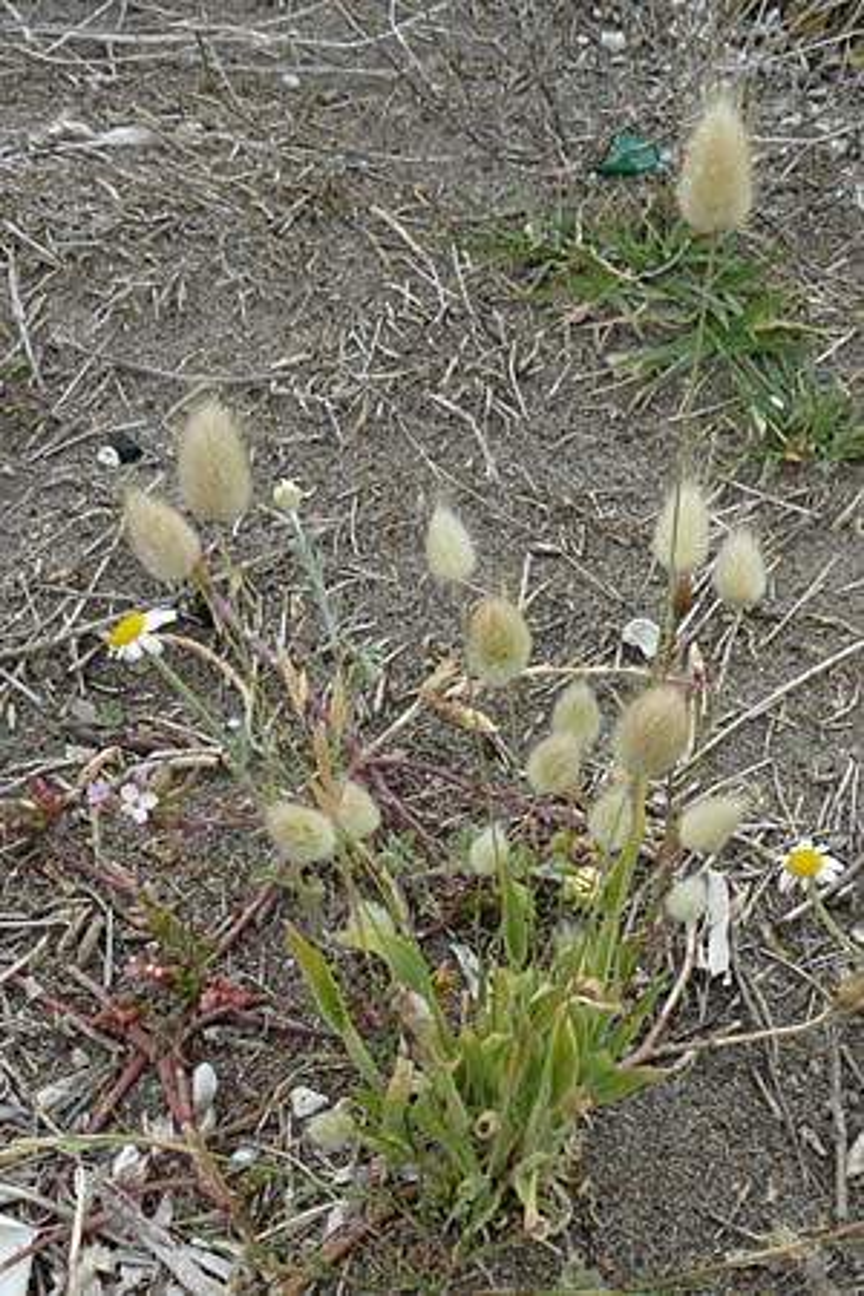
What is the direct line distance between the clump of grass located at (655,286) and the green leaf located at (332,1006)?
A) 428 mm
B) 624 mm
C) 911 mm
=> A
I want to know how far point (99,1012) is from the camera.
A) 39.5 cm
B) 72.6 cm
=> B
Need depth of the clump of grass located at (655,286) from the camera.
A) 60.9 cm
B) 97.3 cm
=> B
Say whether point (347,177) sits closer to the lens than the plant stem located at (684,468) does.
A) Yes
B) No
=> B
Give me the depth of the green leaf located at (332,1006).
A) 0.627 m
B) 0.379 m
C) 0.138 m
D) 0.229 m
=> A
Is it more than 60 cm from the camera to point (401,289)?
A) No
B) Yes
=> B
